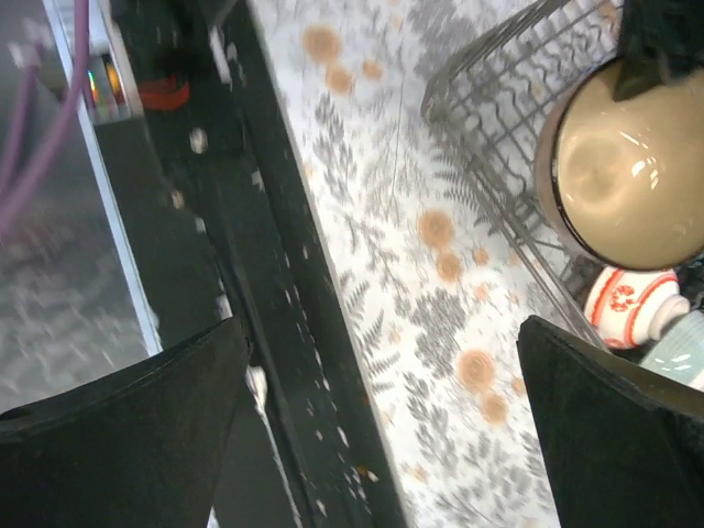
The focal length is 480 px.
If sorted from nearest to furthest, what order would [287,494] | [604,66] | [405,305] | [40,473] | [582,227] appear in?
[40,473]
[604,66]
[582,227]
[287,494]
[405,305]

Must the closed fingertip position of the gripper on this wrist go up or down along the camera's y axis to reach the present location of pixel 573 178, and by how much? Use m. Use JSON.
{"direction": "up", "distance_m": 0.079}

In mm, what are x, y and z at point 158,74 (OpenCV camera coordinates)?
(-162, -160, 413)

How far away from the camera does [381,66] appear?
19.32 inches

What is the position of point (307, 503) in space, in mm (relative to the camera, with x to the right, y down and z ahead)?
(-37, 201, 398)

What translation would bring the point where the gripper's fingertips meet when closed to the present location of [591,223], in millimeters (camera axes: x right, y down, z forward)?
(152, -47, 162)

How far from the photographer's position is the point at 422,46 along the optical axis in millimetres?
510

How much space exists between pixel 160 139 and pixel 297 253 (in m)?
0.150

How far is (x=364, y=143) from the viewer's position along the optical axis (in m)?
0.471

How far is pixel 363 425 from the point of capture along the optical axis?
1.391 feet

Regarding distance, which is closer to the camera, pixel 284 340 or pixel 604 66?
pixel 604 66

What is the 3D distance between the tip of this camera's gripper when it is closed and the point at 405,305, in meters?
0.309

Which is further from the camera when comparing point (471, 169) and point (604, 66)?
point (471, 169)

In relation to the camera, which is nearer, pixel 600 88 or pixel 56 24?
pixel 600 88

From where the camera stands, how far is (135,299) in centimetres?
38.7

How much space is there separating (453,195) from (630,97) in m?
0.219

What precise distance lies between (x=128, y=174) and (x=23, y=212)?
0.260ft

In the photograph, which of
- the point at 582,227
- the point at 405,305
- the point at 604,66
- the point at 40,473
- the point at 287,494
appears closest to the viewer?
the point at 40,473

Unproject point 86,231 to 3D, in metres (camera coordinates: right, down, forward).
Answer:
(-0.208, -0.025, 0.387)

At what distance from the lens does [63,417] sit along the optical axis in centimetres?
7.6

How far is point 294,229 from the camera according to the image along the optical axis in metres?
0.438

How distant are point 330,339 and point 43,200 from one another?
0.253m

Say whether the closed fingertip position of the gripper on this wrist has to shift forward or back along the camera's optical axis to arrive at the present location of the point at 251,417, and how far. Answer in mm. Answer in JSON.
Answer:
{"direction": "forward", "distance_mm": 247}

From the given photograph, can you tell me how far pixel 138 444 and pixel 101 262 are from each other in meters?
0.340

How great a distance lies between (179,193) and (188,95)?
3.50 inches

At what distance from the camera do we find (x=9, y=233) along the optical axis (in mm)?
372

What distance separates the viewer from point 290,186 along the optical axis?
1.461 feet
